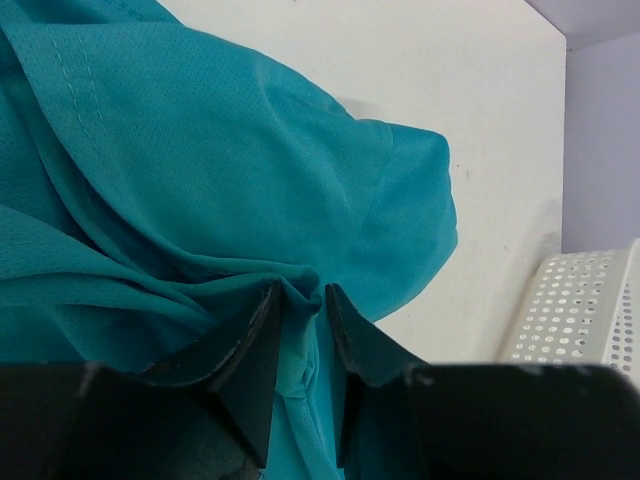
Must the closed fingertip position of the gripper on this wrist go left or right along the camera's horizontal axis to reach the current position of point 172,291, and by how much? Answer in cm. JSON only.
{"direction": "left", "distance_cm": 4.0}

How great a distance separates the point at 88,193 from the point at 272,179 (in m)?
0.054

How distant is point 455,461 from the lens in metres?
0.030

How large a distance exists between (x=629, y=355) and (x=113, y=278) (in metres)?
0.606

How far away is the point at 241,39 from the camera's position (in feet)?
0.553

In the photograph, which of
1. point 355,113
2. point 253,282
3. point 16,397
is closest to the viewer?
point 16,397

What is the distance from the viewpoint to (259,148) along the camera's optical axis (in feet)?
0.409

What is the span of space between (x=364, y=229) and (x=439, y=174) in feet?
0.146

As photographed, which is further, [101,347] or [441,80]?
[441,80]

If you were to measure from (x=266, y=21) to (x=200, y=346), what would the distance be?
0.502 ft

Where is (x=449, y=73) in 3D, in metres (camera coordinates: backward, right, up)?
(-0.288, 0.097, 0.126)

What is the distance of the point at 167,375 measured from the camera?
67 mm

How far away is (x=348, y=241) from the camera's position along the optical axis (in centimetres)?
15.2

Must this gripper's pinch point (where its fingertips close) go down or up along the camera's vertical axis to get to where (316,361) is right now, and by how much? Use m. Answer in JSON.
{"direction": "down", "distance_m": 0.030}

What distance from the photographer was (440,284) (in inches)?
11.70

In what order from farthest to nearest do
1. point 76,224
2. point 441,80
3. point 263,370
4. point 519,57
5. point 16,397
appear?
point 519,57 > point 441,80 > point 76,224 > point 263,370 > point 16,397

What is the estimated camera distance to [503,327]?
38.6cm

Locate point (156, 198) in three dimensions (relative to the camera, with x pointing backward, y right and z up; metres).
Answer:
(-0.115, -0.047, 0.014)

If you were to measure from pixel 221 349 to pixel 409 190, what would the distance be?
109mm

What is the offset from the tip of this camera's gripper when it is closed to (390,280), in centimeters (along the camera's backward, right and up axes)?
(-2.1, 3.6, 0.2)

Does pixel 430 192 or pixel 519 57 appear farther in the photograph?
pixel 519 57

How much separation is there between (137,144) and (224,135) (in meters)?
0.025

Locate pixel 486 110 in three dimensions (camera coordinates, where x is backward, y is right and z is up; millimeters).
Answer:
(-334, 144, 115)

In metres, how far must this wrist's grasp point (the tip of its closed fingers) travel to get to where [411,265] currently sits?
0.051

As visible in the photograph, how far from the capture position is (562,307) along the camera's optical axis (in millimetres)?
368

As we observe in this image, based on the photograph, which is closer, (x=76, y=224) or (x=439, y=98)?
(x=76, y=224)

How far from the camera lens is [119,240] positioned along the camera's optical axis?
117mm
